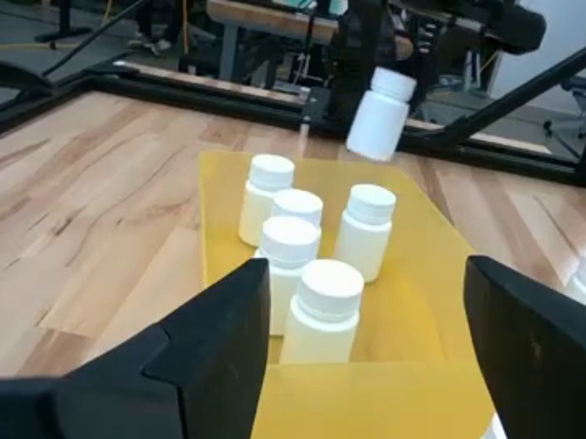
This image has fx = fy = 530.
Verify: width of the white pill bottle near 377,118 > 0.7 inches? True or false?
true
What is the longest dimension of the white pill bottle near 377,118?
roughly 2.9 inches
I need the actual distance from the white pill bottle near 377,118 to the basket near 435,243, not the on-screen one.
roughly 4.3 inches
